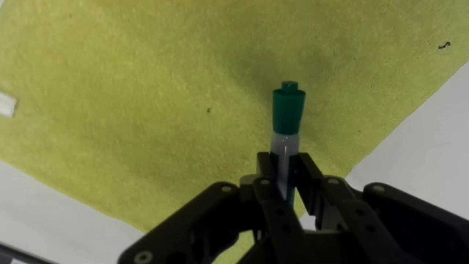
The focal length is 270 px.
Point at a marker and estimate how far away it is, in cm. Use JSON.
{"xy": [288, 96], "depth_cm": 15.0}
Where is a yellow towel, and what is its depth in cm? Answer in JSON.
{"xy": [142, 78], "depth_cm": 22.5}
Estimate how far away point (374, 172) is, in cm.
28.8
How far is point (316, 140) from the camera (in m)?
0.266
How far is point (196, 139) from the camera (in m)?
0.250
